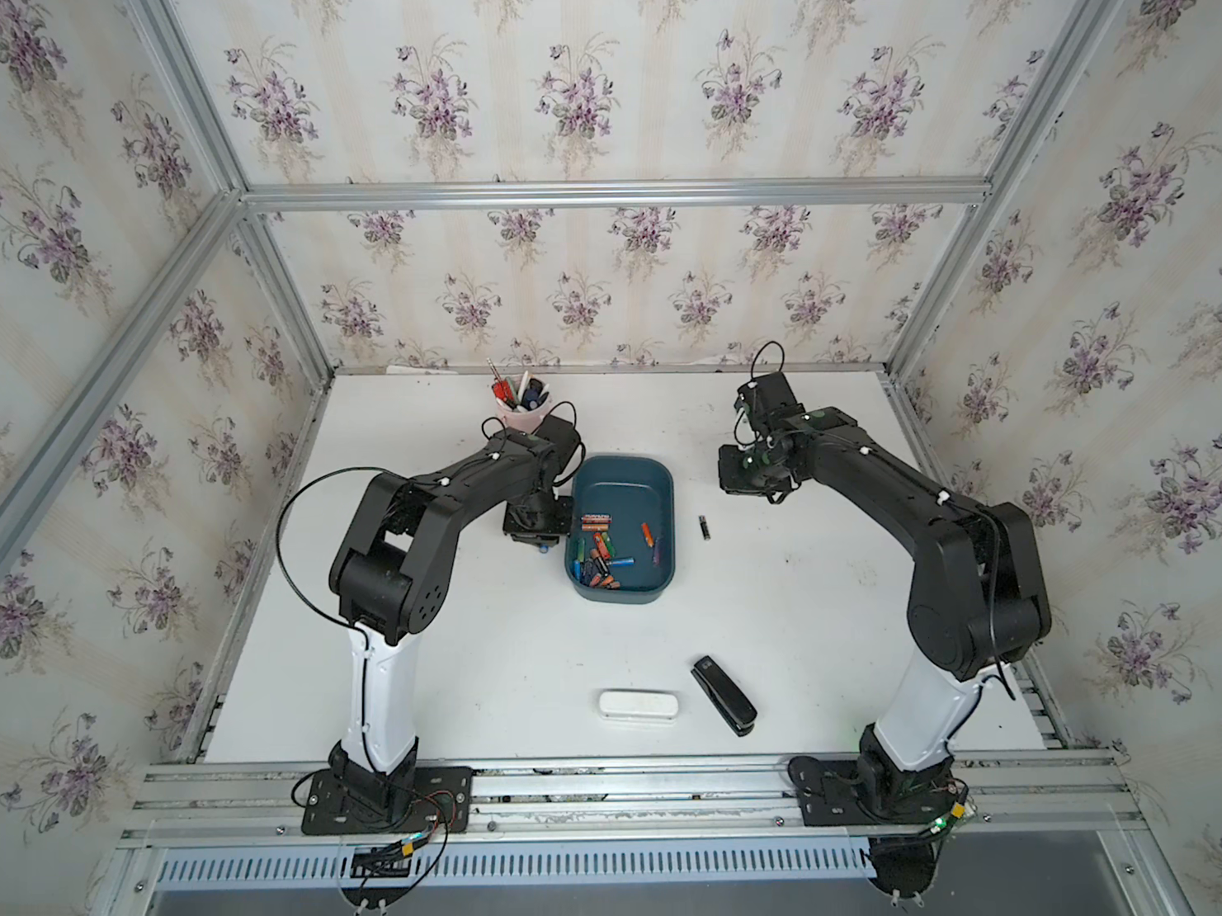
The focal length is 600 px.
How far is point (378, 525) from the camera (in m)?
0.550
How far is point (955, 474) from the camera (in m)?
1.107
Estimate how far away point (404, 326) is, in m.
1.192
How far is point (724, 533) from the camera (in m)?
0.996
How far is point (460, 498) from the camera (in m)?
0.574
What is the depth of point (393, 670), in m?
0.571
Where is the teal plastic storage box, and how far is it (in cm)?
(642, 528), 98.7 cm
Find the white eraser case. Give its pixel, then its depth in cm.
(642, 705), 79.0 cm
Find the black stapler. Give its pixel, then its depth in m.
(724, 696), 0.793 m
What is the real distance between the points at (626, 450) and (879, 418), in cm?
50.7
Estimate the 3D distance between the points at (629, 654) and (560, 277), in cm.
66.5
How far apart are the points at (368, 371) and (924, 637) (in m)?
1.085
